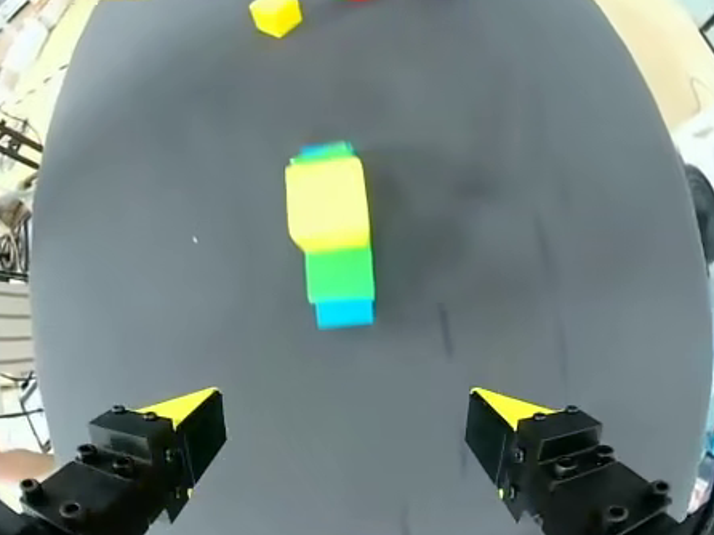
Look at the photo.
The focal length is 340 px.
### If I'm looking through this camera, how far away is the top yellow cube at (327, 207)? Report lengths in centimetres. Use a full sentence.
The depth of the top yellow cube at (327, 207) is 12.7 cm.

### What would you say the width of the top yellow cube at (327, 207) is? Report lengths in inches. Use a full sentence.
Side to side, the width of the top yellow cube at (327, 207) is about 1.2 in.

